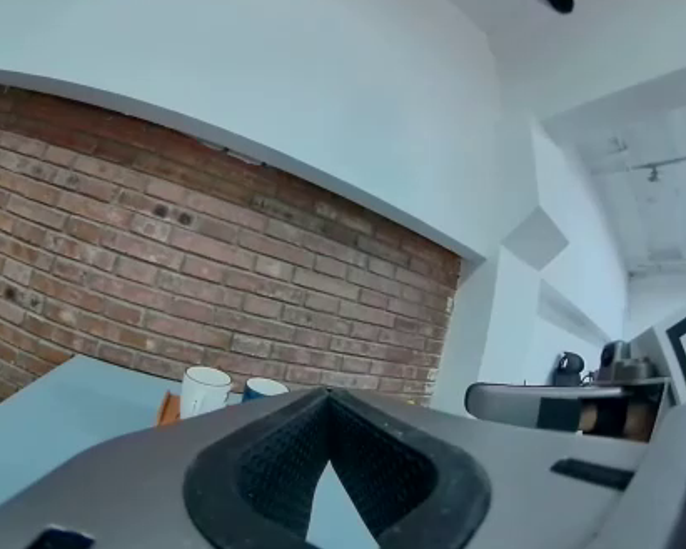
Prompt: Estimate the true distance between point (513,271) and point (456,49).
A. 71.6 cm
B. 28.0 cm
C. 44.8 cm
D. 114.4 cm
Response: D

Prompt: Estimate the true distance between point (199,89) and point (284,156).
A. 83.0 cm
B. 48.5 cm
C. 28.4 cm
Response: C

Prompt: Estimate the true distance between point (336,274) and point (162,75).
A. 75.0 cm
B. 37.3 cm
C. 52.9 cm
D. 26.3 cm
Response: A

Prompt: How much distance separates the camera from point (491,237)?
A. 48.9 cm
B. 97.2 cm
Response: B

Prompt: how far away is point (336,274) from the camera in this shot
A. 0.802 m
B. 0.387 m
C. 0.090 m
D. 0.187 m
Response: A

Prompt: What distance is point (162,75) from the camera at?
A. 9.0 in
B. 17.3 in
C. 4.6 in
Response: B

